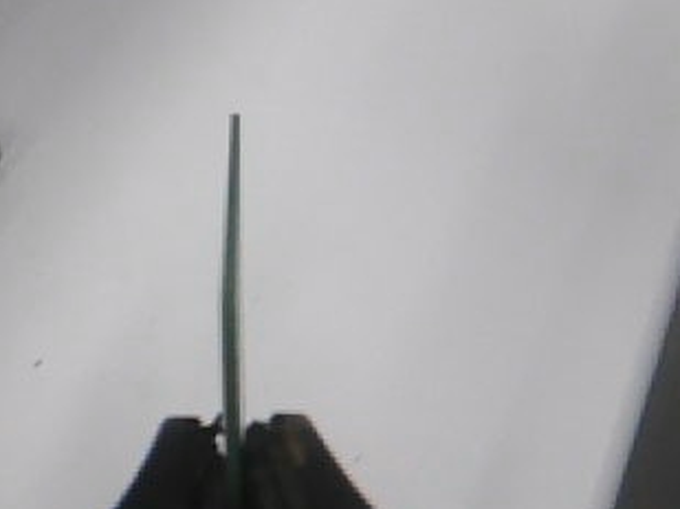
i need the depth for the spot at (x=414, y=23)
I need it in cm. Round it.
approximately 42cm
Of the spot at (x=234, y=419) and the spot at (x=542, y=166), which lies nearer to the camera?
the spot at (x=234, y=419)
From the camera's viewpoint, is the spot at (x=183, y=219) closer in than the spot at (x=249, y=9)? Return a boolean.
true
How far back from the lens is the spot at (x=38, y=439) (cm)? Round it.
approximately 30cm
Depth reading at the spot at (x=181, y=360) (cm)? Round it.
approximately 32cm
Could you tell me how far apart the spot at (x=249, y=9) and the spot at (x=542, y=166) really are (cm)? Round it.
approximately 12cm
